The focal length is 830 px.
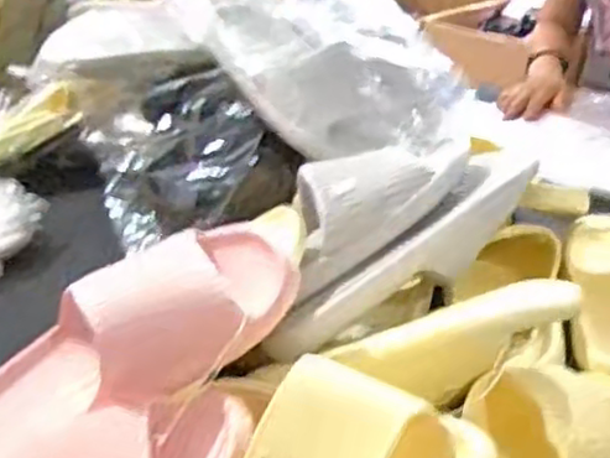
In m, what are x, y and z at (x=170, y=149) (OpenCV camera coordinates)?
(-0.142, -0.090, 0.981)

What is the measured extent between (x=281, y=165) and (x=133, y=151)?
187 millimetres

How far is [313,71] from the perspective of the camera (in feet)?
2.846

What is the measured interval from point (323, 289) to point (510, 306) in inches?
6.07

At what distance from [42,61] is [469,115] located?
50.1 cm

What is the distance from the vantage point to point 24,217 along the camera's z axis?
93.4cm

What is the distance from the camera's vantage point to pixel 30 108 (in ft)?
3.721

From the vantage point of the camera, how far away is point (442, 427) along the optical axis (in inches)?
17.11

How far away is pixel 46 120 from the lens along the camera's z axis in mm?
1090

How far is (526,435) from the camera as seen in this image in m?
0.596

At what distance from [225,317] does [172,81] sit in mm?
494

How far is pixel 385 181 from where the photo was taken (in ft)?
2.150

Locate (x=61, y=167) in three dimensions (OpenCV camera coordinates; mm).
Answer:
(-294, -78, 1119)

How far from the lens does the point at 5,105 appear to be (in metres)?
1.290

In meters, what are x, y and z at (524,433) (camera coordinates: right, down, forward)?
(0.165, 0.152, 0.597)

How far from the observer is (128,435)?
495 millimetres
